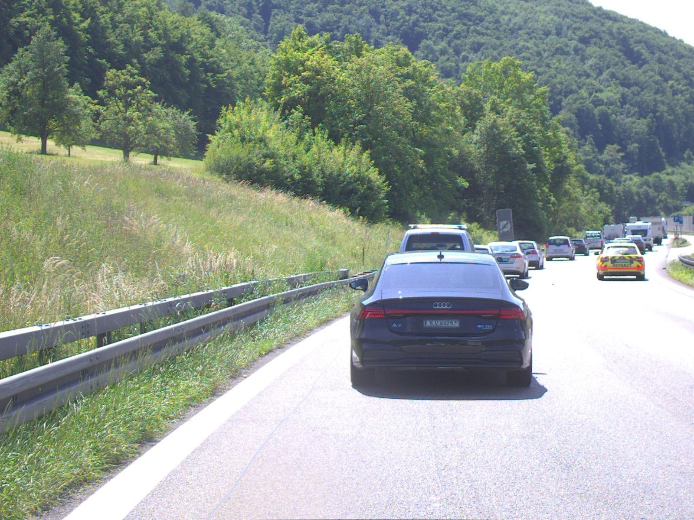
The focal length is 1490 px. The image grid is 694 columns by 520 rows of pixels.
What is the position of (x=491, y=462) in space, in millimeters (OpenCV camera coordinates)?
(1016, 1413, 10436)

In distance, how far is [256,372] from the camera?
17298 millimetres

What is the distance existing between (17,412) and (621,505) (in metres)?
3.63

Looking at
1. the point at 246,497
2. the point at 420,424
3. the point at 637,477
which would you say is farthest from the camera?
the point at 420,424

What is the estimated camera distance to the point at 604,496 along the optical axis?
900 cm

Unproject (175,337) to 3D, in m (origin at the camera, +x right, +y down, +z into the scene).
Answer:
(-1.63, 0.73, 14.13)

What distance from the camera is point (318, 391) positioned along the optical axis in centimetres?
1525

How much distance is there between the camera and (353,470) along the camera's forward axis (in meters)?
10.0

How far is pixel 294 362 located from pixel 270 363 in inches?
13.2

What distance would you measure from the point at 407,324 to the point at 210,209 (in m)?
36.0

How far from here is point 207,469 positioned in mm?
10088

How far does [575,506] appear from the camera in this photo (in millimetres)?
8643

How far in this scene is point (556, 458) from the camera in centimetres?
1058

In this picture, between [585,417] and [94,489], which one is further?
[585,417]

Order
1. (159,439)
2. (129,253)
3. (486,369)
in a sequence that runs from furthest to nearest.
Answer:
(129,253), (486,369), (159,439)

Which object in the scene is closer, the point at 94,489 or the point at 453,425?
the point at 94,489

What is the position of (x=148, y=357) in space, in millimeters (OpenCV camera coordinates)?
(-1745, 853, 13127)

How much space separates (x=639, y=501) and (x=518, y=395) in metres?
5.94

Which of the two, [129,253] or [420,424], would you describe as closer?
[420,424]

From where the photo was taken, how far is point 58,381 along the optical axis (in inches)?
380

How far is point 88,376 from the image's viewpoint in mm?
10549

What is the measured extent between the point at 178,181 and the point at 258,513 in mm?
43666

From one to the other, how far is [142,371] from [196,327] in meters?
4.45
